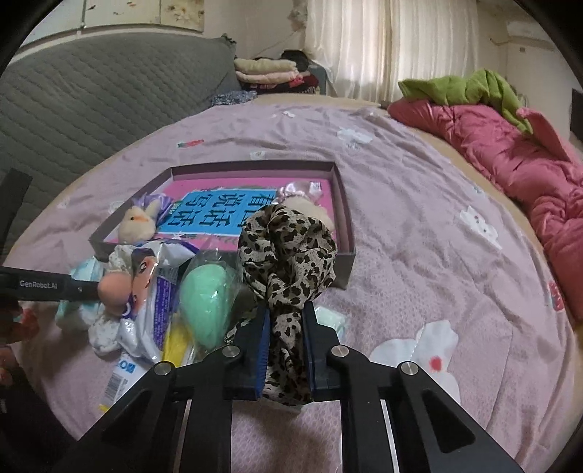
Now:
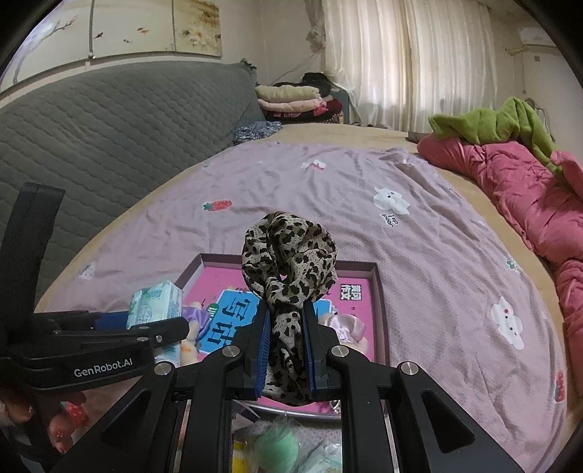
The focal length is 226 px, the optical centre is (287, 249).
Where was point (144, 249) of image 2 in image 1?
[118, 178]
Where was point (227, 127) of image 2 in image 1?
[204, 93]
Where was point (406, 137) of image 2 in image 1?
[379, 106]
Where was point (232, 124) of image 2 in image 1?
[209, 91]
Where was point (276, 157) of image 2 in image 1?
[249, 111]
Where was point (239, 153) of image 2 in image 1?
[214, 111]
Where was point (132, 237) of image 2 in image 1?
[108, 173]
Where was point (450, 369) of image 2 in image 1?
[424, 248]
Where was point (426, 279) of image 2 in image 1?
[387, 181]
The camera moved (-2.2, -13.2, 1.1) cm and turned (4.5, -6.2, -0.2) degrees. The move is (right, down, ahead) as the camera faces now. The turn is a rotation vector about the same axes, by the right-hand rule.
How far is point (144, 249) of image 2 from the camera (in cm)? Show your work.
Same point in image 1: (118, 178)
Lens distortion: too large to triangulate
Depth ~ 42.9 cm
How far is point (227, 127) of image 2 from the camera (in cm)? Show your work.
Same point in image 1: (204, 93)
Lens distortion: too large to triangulate
Depth ~ 114.5 cm
